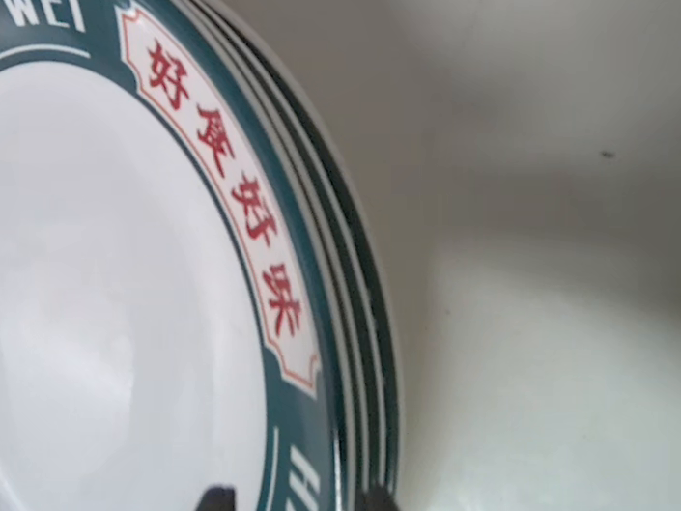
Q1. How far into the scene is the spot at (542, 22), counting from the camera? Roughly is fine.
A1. 114 millimetres

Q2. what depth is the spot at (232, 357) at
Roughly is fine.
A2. 138 millimetres

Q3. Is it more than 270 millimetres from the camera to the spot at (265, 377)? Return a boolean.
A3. false

